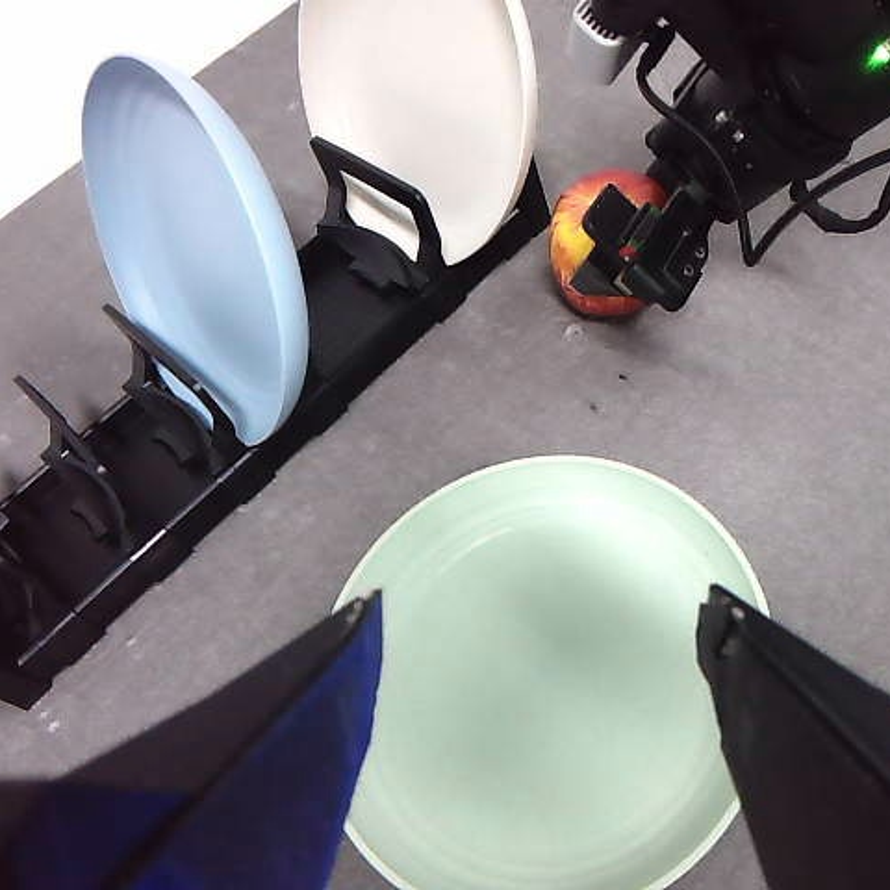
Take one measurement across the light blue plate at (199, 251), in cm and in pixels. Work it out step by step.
Real size ≈ 19.0 cm
Opposite edges: (125, 57), (269, 434)
Size in pixels = √((269 - 125)² + (434 - 57)²) = 404 px
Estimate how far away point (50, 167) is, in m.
0.719
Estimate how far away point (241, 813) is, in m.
0.084
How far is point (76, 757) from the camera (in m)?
0.411
